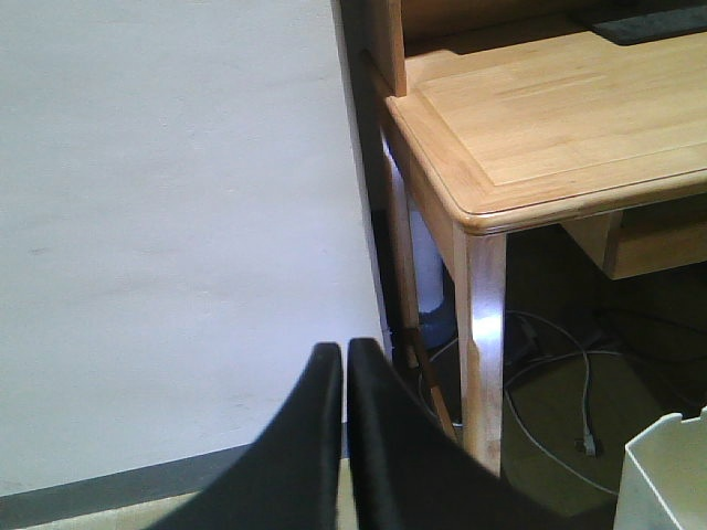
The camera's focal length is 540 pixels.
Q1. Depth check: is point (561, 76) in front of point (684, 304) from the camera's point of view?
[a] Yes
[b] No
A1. a

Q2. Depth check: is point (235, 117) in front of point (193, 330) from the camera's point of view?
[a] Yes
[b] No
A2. a

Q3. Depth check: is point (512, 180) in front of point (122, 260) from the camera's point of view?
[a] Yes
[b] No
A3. a

